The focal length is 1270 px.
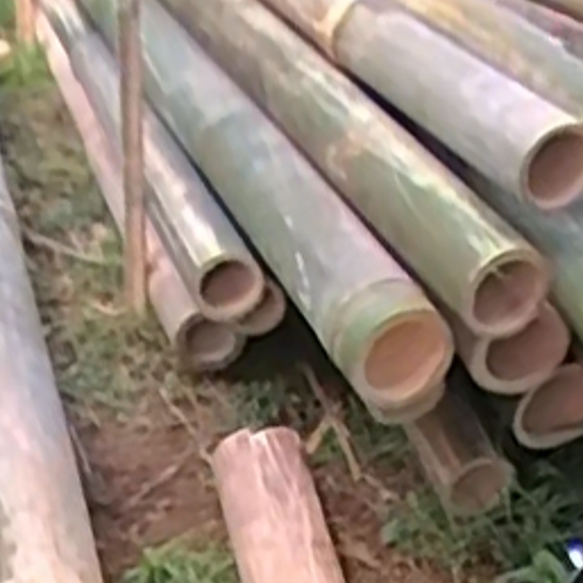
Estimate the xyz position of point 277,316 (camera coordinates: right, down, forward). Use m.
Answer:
(-0.011, 0.020, 1.014)

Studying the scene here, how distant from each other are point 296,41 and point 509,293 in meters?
0.36

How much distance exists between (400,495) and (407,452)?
4.0 centimetres

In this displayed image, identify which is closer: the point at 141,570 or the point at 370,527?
the point at 141,570

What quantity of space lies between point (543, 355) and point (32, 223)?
613mm

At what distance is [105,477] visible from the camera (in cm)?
94.8

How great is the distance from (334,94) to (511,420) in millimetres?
284

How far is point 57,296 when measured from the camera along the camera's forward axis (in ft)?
3.77

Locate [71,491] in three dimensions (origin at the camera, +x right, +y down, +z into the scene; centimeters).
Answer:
(-13.6, 12.3, 78.7)

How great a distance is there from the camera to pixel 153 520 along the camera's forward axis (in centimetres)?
92.2

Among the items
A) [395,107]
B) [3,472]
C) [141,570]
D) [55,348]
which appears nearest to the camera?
[3,472]

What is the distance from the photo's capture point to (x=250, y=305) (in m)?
0.94

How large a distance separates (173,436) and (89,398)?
84mm

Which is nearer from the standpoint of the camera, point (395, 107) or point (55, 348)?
point (395, 107)

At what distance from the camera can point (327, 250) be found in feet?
2.76

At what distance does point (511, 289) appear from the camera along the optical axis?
0.78 metres

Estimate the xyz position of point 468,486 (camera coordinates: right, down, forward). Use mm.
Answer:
(130, 144, 928)

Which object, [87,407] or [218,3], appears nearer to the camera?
[87,407]

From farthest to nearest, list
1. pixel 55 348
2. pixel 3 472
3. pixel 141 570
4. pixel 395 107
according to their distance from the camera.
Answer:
pixel 55 348 > pixel 395 107 > pixel 141 570 > pixel 3 472

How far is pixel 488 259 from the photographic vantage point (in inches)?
30.32

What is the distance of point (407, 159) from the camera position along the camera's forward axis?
2.783 ft

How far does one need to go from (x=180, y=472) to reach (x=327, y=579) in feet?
0.57

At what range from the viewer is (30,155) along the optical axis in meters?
1.43
